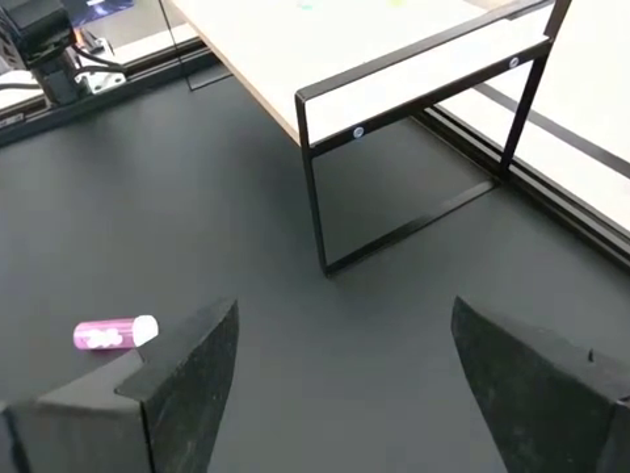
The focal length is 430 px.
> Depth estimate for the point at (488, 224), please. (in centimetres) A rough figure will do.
Approximately 39 centimetres.
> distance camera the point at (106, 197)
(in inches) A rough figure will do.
Close to 19 inches.
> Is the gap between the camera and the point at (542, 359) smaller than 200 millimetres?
Yes
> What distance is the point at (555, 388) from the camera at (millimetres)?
Roughly 69 millimetres from the viewpoint.
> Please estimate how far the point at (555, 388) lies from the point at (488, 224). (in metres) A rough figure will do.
Just about 0.35 metres.
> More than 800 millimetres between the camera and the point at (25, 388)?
No
